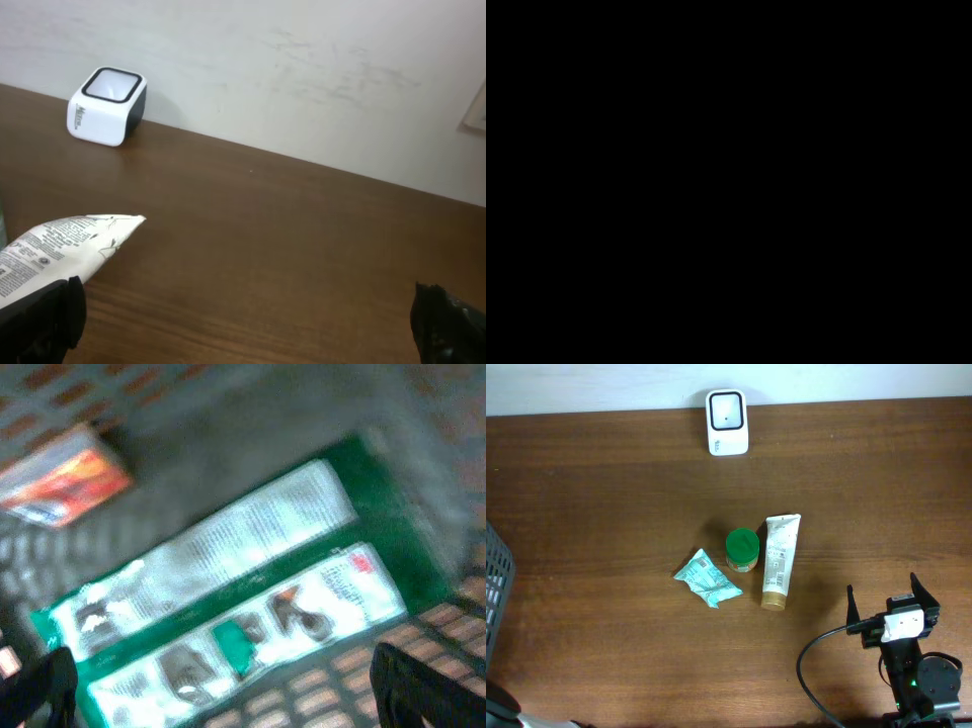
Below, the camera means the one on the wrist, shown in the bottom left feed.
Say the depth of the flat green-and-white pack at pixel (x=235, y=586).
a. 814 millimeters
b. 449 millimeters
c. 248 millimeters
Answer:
c
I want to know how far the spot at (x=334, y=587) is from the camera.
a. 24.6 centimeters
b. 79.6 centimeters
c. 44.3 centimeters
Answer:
a
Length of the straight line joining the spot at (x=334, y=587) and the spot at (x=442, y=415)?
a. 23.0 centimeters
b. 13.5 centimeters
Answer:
b
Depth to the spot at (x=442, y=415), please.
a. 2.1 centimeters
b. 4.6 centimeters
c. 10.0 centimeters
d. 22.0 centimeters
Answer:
d
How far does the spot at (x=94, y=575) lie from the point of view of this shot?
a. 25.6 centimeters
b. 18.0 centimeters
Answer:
a
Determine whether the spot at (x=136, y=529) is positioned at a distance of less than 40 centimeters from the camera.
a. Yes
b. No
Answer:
a
